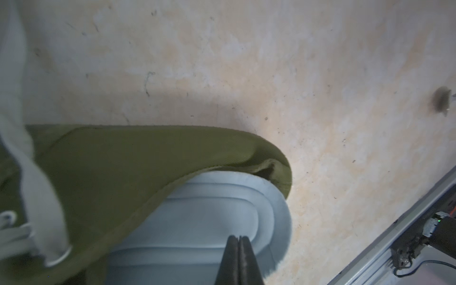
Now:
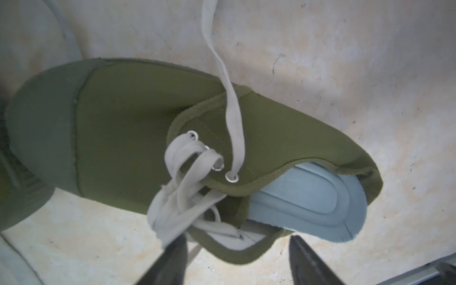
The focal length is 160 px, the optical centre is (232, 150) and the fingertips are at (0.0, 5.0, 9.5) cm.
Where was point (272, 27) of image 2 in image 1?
[123, 45]
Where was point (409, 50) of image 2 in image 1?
[296, 31]
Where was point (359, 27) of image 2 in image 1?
[232, 21]
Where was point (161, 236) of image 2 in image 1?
out of view
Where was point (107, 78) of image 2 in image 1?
out of view
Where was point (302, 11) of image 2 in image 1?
[155, 19]
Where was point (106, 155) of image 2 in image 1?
out of view
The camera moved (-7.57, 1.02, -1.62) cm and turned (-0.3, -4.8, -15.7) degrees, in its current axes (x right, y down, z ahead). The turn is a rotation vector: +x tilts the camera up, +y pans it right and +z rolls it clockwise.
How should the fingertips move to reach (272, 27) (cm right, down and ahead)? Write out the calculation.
Match in image 1: (123, 45)
Lens distortion: small
With the camera's turn undone = (123, 45) rotated by (0.3, 4.8, 15.7) degrees = (172, 26)
Shift in x = 172 - 272 = -100 px
Pixels from centre = 172 - 232 = -60 px
Depth = (focal length * move right - pixels from centre * move ahead) / shift = (160 * (-7.57) - (-60) * (-1.62)) / (-100) = (-1211.2 - 97.2) / (-100) = -1308.4 / (-100) = 13.1 cm
Right of the camera: about 3.2 cm
Down from the camera: about -9.5 cm
Offset = (right, down, depth) - fingertips = (3.2, -9.5, 13.1) - (0.0, 5.0, 9.5) = (3.2, -14.5, 3.6) cm
Between the fingers? no
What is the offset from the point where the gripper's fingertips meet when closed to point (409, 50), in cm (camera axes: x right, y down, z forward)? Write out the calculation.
Match in image 1: (296, 31)
Lens distortion: small
With the camera's turn undone = (296, 31) rotated by (0.3, 4.8, 15.7) degrees = (344, 49)
Shift in x = 344 - 409 = -65 px
Pixels from centre = 344 - 232 = 112 px
Depth = (focal length * move right - pixels from centre * move ahead) / shift = (160 * (-7.57) - 112 * (-1.62)) / (-65) = (-1211.2 - (-181.44)) / (-65) = -1029.76 / (-65) = 15.8 cm
Right of the camera: about 17.5 cm
Down from the camera: about -9.4 cm
Offset = (right, down, depth) - fingertips = (17.5, -9.4, 15.8) - (0.0, 5.0, 9.5) = (17.5, -14.4, 6.3) cm
Between the fingers? no
